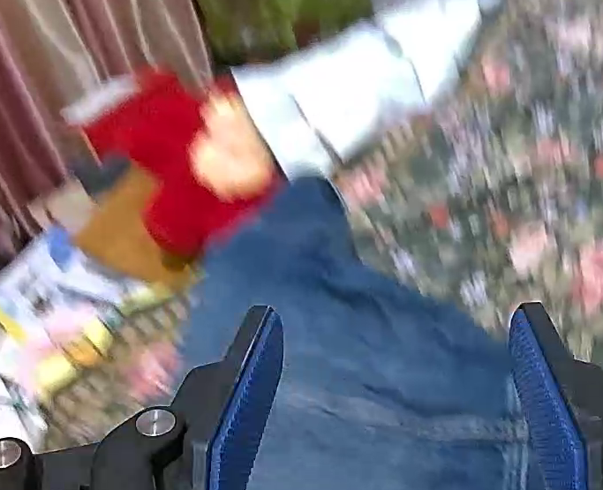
(1) What distance is the jeans at (389, 461) from the camera at? Reply in plain English.
Solution: 0.30 m or so.
(2) What distance is point (533, 3) from the camera at? Reply in plain English.
Solution: 0.71 m or so.
(3) What distance is point (37, 272) from the camera at? Reply in plain English.
Solution: 0.93 m or so.
(4) What distance is point (74, 327) from the camera at? Reply in plain English.
Solution: 0.78 m or so.
